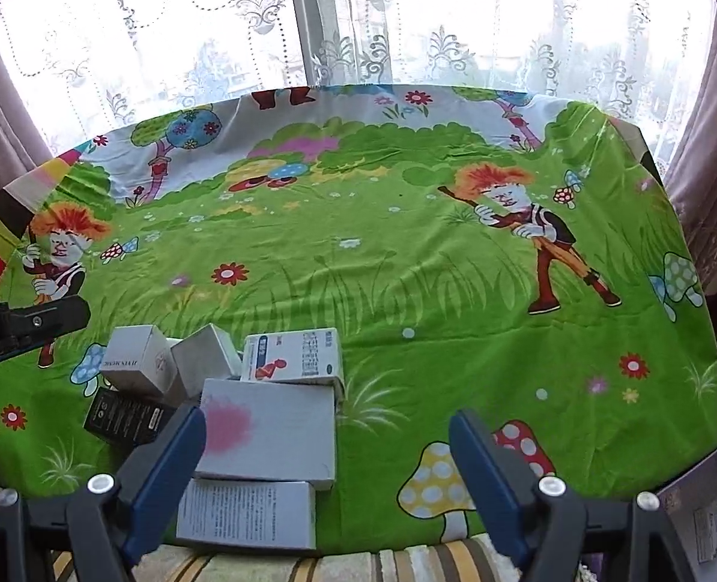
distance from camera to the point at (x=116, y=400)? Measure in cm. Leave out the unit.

22.3

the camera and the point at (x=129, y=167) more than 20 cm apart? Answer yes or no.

yes

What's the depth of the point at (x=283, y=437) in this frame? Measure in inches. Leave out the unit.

8.3

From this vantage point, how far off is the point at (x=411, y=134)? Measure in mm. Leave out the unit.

524

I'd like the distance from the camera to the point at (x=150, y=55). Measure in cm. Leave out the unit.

50.8

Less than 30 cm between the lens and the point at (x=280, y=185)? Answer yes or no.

no

